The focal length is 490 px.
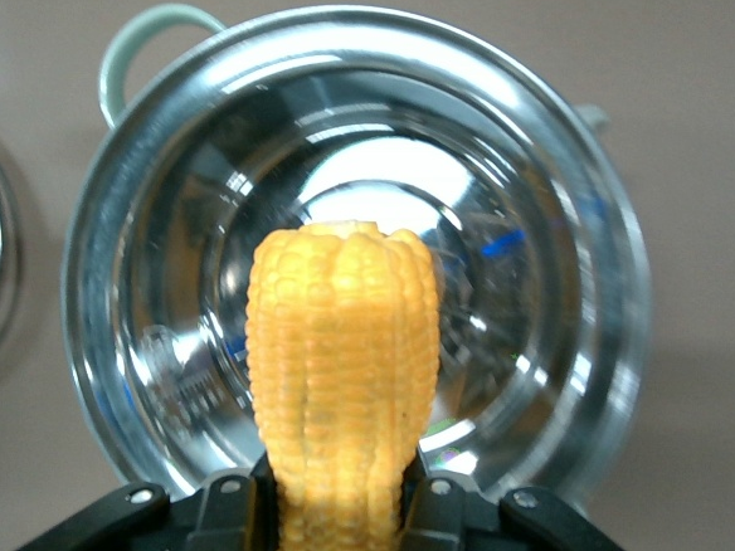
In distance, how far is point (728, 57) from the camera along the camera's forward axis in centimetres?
27.5

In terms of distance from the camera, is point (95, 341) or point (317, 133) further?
point (317, 133)

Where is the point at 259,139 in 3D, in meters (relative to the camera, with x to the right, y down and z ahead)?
(-0.054, -0.069, 0.247)

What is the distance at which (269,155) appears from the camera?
261 mm

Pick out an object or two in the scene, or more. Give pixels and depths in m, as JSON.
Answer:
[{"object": "cob", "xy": [340, 384], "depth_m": 0.120}]

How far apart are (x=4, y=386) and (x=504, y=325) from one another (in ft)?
1.273

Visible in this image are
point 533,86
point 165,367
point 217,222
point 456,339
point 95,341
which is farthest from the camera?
point 456,339

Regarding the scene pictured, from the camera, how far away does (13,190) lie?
380mm

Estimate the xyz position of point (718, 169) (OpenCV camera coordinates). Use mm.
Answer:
(208, -63, 279)

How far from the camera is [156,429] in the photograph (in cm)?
23.5

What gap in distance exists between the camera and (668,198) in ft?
0.939

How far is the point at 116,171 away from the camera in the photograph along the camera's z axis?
213mm

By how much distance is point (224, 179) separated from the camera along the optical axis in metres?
0.257

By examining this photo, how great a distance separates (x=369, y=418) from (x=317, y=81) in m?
0.152

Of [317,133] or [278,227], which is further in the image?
[278,227]

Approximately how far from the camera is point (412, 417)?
0.129m

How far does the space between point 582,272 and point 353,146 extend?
141 mm

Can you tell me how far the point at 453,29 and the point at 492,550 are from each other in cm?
16.5
